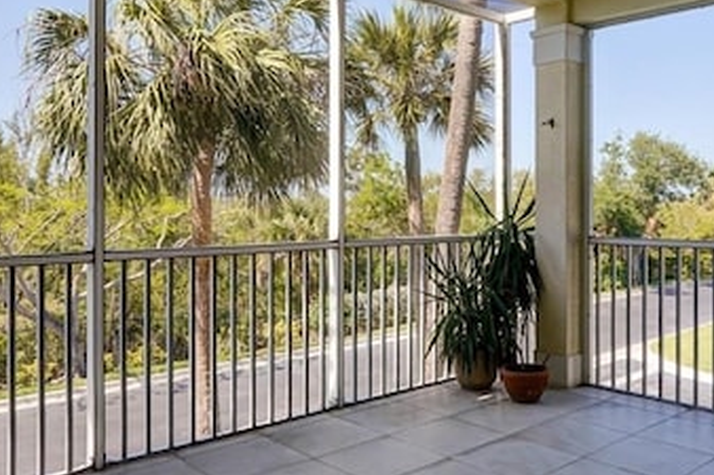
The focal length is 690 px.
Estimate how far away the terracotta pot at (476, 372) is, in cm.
425.8
